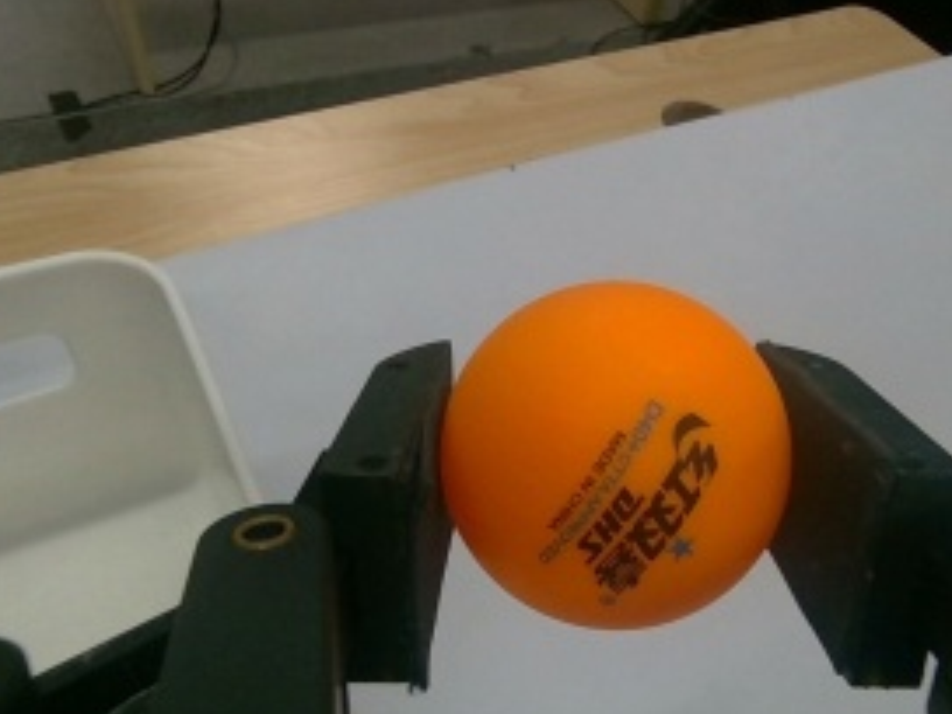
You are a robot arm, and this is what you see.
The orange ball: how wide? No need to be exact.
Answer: 41 millimeters.
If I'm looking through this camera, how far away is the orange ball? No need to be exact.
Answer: 82 millimeters.
